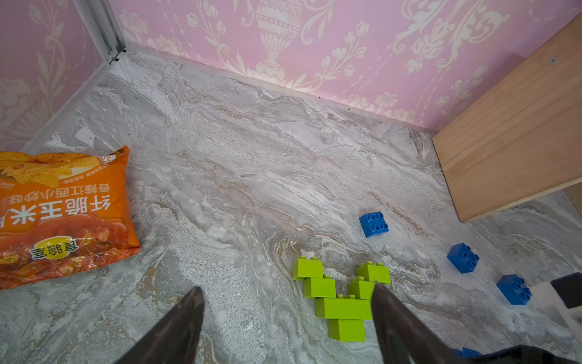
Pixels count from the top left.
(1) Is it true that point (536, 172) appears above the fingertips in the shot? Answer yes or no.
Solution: yes
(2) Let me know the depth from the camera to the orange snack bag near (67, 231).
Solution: approx. 20.5 cm
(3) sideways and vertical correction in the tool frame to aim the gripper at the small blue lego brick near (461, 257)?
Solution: 27.9 cm right / 16.7 cm down
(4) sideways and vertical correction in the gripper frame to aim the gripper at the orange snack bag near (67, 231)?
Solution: 22.2 cm left / 4.9 cm down
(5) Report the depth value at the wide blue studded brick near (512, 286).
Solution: approx. 32.9 cm
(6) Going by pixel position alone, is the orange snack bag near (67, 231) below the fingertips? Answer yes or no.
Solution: no
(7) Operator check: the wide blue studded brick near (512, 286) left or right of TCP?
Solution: right
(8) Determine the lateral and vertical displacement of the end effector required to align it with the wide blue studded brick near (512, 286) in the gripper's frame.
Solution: 36.0 cm right / 20.5 cm down
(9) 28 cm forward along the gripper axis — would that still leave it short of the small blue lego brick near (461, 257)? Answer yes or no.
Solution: no
